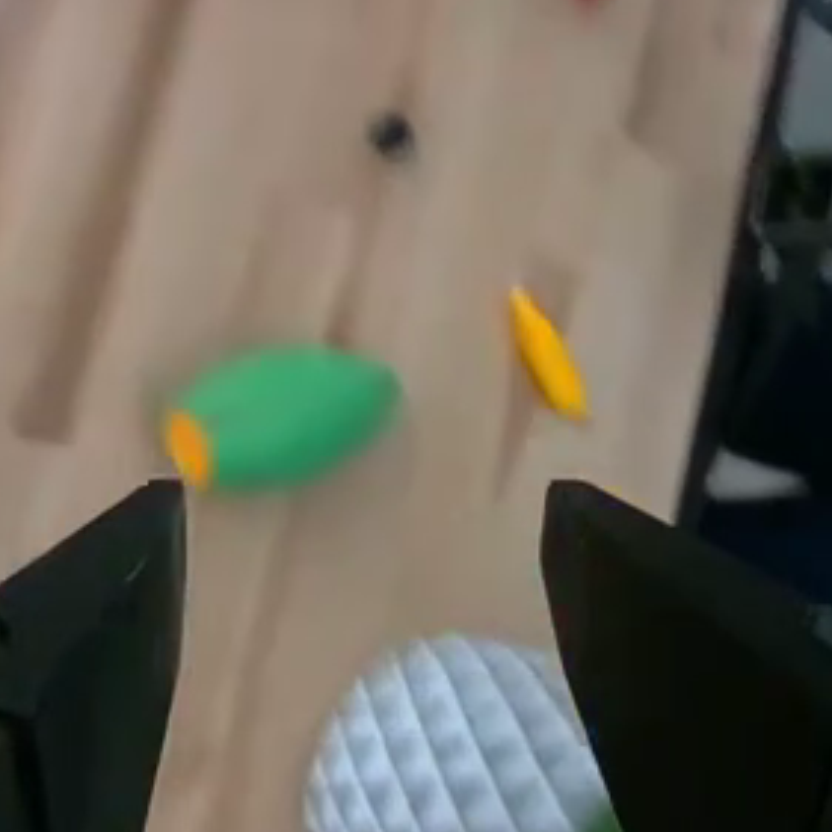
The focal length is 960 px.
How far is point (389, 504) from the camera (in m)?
0.417
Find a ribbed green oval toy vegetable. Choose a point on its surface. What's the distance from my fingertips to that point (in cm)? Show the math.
Where the fingertips would meet: at (385, 531), depth ≈ 11.0 cm
Ribbed green oval toy vegetable: at (285, 410), depth ≈ 33.8 cm
Ahead = object depth - fingertip depth = 33.8 - 11.0 = 22.8 cm
Right of the fingertips ≈ -1.4 cm
Down from the fingertips ≈ -0.3 cm
Straight-line distance = sqrt(ahead^2 + right^2 + down^2) = sqrt(22.8^2 + (-1.4)^2 + (-0.3)^2) = 22.8 cm
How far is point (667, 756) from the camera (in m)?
0.080
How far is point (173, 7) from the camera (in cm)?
34.3
